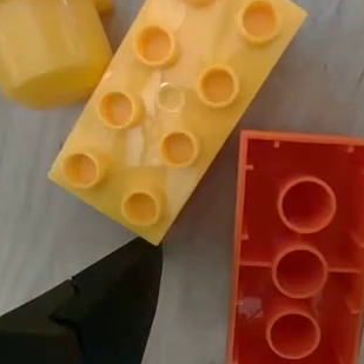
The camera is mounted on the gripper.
Prompt: Would you say the yellow block @ <28, 19> lies more than 2 inches from where the camera is? True or false?
Response: true

Prompt: Depth reading at the point at <41, 114>?
Response: approx. 4.3 inches

Prompt: The point at <329, 184> — depth?
Response: approx. 3.3 inches

Prompt: Next, the distance between the yellow block @ <28, 19> and the orange brick @ <304, 256>.
Response: approx. 3.0 inches

Prompt: Is the point at <91, 354> less than 5.2 inches away from where the picture was taken? True or false?
Response: true

Prompt: dist the point at <287, 232> to the yellow brick @ <174, 91>?
Response: approx. 1.6 inches

